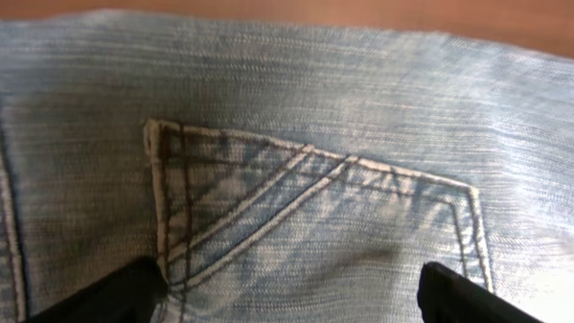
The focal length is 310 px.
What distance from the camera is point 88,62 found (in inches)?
3.67

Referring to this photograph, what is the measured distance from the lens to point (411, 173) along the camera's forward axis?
113 mm

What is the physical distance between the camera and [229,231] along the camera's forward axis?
0.103 m

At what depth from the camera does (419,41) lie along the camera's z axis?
11.0cm

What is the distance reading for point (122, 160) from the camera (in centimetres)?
9.6

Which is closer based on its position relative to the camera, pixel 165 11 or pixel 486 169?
pixel 165 11

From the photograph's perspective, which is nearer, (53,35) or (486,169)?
(53,35)

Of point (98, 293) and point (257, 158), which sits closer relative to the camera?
point (98, 293)

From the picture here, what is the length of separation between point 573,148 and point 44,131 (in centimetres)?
19.2

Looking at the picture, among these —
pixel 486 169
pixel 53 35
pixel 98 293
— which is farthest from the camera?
pixel 486 169

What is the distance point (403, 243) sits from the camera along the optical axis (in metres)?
0.115

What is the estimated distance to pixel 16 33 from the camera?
0.090 meters

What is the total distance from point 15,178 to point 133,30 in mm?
56

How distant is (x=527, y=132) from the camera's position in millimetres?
120

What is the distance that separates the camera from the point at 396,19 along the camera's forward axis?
108 millimetres

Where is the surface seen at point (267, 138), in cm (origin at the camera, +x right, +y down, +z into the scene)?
(-0.6, -0.8, 10.4)

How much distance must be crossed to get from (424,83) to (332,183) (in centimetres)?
4.9

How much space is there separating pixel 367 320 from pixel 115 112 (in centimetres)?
11.2

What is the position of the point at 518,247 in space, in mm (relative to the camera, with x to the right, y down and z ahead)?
(94, 35, 123)

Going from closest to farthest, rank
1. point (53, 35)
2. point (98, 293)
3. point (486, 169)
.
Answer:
point (98, 293) < point (53, 35) < point (486, 169)

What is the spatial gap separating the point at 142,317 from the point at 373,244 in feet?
0.255

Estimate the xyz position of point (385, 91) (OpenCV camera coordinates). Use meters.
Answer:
(0.035, -0.025, 0.109)

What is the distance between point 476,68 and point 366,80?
44mm
